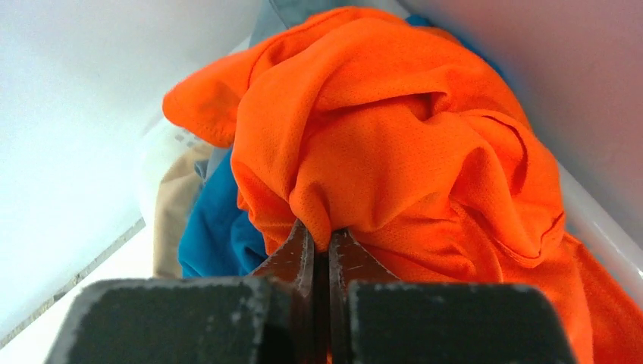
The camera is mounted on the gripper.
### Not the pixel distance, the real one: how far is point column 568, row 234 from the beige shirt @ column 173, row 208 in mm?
283

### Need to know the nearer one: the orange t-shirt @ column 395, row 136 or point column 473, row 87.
orange t-shirt @ column 395, row 136

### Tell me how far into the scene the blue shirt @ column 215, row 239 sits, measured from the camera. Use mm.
200

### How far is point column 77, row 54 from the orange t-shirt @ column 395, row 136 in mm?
233

